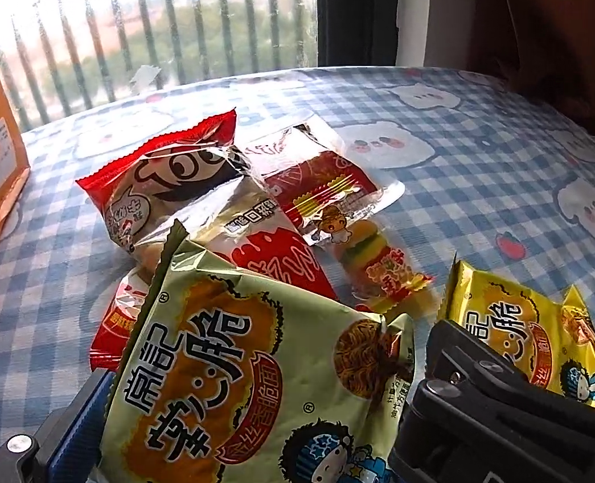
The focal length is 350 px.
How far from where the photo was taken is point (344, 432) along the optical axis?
0.279 feet

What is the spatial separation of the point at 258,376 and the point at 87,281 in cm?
12.6

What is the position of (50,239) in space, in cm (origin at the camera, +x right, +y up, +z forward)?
(-15.8, 0.5, 18.6)

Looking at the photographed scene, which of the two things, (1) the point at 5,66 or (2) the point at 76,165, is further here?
(1) the point at 5,66

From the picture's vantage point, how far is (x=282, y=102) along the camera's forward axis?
335 millimetres

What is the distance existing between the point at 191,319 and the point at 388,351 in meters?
0.058

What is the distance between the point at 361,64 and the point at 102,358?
0.636m

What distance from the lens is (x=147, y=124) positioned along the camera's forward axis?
0.996 feet

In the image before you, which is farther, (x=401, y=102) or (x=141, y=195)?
(x=401, y=102)

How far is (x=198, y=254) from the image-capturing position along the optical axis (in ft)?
0.358

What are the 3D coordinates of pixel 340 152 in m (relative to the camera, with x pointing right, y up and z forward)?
(0.027, 0.053, 0.206)

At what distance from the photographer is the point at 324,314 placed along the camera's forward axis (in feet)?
0.325

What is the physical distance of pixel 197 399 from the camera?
0.085 meters

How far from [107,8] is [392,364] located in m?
2.032

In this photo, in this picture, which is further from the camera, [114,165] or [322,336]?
[114,165]

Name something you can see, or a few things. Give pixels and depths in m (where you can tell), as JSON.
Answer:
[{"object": "pale green noodle-snack packet", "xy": [259, 395], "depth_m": 0.088}, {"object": "small burger candy", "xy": [385, 264], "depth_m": 0.158}, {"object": "clear-wrapped red packet", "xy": [322, 185]}]

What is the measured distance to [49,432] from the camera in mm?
61

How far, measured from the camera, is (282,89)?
36.2 cm
